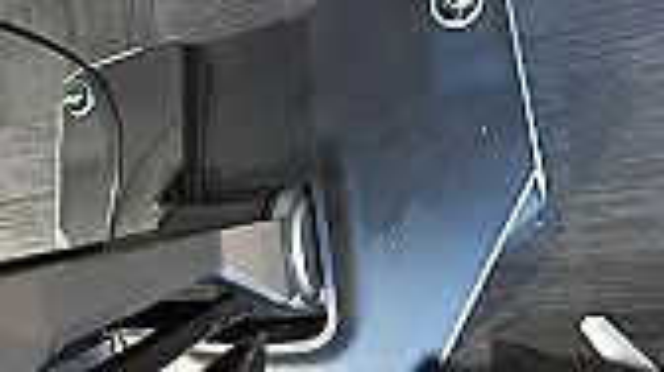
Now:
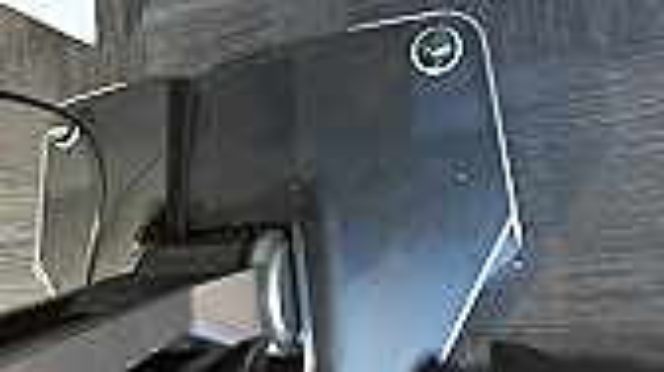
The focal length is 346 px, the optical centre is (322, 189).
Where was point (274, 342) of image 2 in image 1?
[298, 293]
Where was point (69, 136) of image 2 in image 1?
[84, 104]
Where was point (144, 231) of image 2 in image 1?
[163, 192]
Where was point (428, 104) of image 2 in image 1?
[449, 59]
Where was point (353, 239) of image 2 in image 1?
[373, 197]
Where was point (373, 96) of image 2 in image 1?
[392, 53]
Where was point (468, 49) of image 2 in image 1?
[490, 2]
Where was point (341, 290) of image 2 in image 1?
[362, 248]
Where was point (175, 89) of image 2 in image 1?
[188, 54]
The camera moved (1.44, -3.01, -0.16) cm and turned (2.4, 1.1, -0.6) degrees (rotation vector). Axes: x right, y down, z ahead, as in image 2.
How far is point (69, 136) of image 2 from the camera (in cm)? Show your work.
In image 1: (84, 104)
Lens distortion: small
Without the rotation = (84, 104) rotated by (-2.4, -1.1, 0.6) degrees = (77, 116)
Parallax in y = 116 - 136 = -20 px
Pixels from centre = 116 - 189 = -73 px
Depth = (focal length · move down - pixels from centre · move ahead) / parallax = (346 · (-3.01) - (-73) · (-0.16)) / (-20) = (-1041.46 - 11.68) / (-20) = -1053.14 / (-20) = 52.7 cm
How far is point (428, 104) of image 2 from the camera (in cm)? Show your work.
In image 1: (449, 59)
Lens distortion: small
Without the rotation = (449, 59) rotated by (-2.4, -1.1, 0.6) degrees = (441, 77)
Parallax in y = 77 - 104 = -27 px
Pixels from centre = 77 - 189 = -112 px
Depth = (focal length · move down - pixels from centre · move ahead) / parallax = (346 · (-3.01) - (-112) · (-0.16)) / (-27) = (-1041.46 - 17.92) / (-27) = -1059.38 / (-27) = 39.2 cm
